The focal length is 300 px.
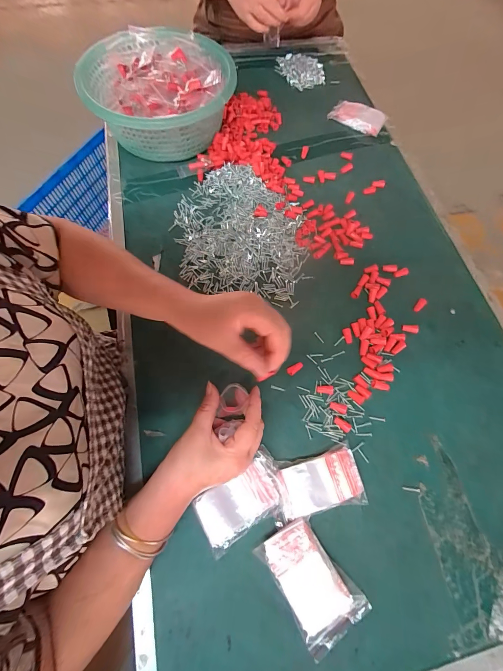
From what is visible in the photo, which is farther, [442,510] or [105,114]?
[105,114]

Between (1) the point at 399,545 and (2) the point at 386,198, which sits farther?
(2) the point at 386,198

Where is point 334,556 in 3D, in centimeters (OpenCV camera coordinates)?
(9.5, 25.3, 33.9)

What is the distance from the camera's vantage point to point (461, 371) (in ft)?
1.424

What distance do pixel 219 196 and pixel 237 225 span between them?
88mm

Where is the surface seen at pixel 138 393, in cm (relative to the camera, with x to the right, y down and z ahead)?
(-15.6, 8.0, 41.0)

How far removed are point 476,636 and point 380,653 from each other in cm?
11.0

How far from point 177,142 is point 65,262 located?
348 millimetres

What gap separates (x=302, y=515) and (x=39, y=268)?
0.398 metres

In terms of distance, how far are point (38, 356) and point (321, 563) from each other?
1.137 ft

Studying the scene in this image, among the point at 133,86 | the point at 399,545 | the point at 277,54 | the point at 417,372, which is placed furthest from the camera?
the point at 277,54

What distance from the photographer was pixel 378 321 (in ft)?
1.489

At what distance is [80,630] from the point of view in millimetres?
270

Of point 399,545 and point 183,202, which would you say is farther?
point 183,202

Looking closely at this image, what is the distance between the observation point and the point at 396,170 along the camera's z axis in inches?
23.69

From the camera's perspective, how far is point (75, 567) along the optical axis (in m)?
0.288

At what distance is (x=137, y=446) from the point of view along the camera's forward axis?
1.239 feet

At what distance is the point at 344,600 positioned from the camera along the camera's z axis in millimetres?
319

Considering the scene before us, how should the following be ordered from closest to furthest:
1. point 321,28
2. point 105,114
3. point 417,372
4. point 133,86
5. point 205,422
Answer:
1. point 205,422
2. point 417,372
3. point 105,114
4. point 133,86
5. point 321,28

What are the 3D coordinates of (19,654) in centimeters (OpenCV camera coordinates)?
(-17.9, 24.6, 22.8)

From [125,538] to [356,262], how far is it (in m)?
0.490

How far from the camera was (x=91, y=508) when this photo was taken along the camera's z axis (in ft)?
0.809

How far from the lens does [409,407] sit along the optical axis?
40.7cm
